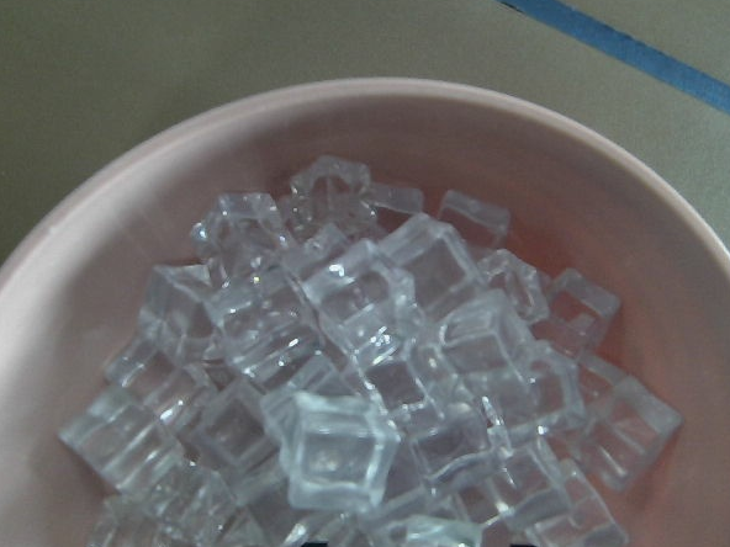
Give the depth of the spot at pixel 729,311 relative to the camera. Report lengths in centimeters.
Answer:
13.8
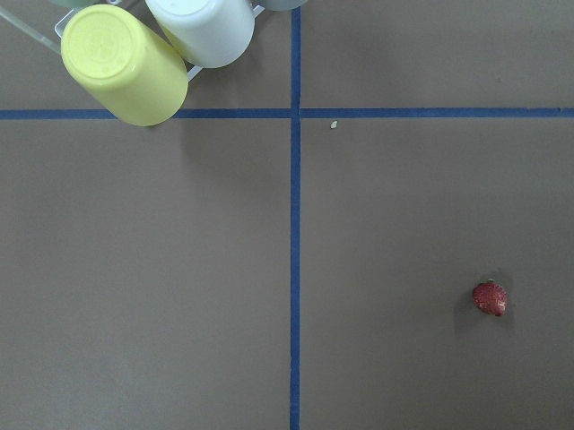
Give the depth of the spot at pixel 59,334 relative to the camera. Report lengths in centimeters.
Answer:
43.5
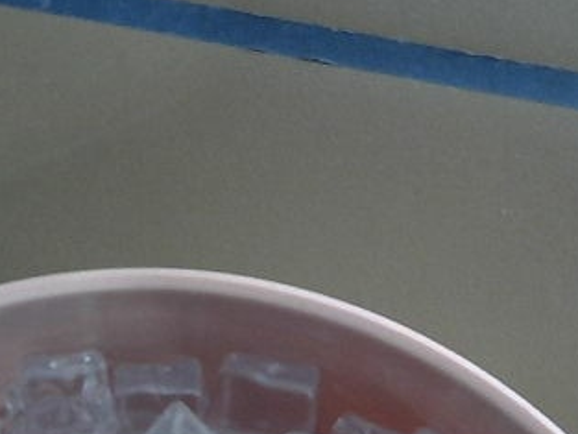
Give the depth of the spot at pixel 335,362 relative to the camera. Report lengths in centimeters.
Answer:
18.0
